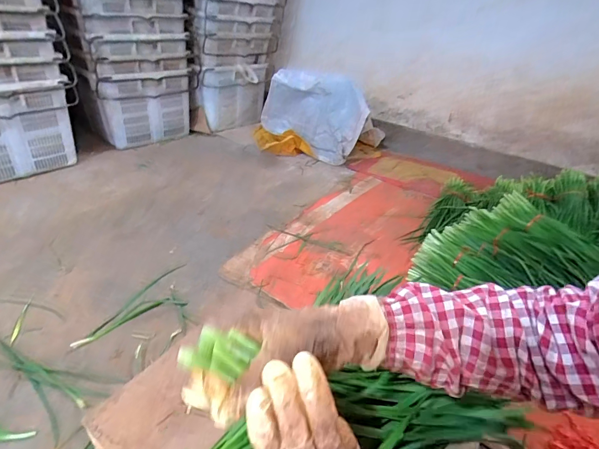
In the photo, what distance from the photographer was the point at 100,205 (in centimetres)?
119.9

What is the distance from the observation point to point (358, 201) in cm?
137.8

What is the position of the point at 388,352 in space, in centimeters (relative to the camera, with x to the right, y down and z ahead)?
(7.6, 10.9, 30.1)

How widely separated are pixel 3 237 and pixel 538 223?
5.043ft

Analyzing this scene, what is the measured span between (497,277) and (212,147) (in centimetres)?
137.4

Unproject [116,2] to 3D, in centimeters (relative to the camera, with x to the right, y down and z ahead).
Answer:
(-67.4, -82.0, 129.8)

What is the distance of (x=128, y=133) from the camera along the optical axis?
162.9 centimetres

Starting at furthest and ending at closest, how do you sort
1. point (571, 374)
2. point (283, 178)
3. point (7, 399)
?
point (283, 178), point (7, 399), point (571, 374)

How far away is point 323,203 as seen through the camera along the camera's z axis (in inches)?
53.32

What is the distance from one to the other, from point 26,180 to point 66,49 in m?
0.50

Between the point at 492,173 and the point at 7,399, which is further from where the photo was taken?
the point at 492,173

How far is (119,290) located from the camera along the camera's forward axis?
914mm

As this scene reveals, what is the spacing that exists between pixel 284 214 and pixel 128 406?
0.92m

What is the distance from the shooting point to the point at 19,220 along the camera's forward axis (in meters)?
1.09

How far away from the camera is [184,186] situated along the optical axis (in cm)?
136.7

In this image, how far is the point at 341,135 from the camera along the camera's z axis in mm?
1602

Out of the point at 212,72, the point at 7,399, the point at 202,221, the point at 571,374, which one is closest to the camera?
the point at 571,374

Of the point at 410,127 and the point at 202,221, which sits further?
the point at 410,127

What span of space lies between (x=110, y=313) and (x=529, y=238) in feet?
3.67

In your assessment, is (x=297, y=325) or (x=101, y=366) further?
(x=101, y=366)

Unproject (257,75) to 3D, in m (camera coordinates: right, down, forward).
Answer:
(-0.220, -0.788, 1.857)

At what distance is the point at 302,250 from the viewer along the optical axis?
1082 mm

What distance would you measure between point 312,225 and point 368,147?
781 mm
